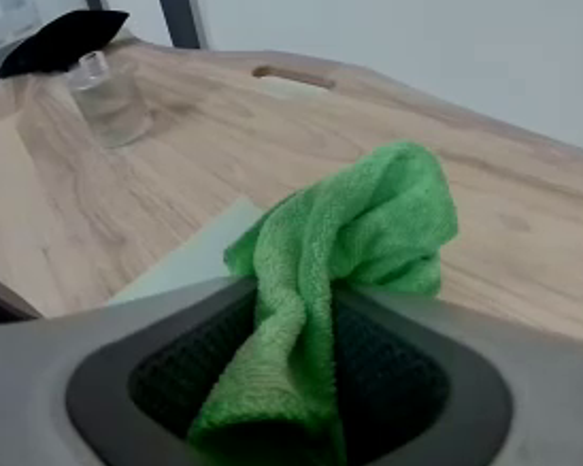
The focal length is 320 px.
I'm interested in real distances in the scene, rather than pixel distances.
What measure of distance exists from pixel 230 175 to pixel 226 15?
906 millimetres

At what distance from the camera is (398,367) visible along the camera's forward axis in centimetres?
7.9

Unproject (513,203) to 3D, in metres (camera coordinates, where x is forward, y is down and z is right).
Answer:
(0.202, -0.012, 0.156)

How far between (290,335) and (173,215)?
0.562ft

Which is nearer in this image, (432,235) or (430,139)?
(432,235)

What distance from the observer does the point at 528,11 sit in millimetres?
396

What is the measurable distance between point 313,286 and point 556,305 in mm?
153

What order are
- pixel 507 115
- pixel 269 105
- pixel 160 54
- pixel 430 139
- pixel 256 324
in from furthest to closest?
pixel 507 115, pixel 160 54, pixel 269 105, pixel 430 139, pixel 256 324

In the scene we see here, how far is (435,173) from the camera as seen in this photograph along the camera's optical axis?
0.351ft

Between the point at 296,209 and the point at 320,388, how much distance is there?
5.9 cm

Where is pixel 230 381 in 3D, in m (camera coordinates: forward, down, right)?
(0.095, 0.044, -0.017)

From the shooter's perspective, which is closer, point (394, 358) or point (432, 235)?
point (394, 358)

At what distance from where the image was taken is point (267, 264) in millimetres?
111

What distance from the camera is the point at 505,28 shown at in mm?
447

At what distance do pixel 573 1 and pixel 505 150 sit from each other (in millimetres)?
437

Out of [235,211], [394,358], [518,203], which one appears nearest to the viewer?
[394,358]

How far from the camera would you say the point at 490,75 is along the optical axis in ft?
1.760

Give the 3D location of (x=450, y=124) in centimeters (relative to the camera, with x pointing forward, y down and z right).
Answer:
(25.9, -9.1, 14.4)

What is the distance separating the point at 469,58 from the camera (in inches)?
21.15

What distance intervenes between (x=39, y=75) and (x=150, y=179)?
0.524 meters

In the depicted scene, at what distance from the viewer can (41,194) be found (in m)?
0.276

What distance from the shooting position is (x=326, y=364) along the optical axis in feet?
0.349

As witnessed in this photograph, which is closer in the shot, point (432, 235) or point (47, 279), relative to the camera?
point (432, 235)
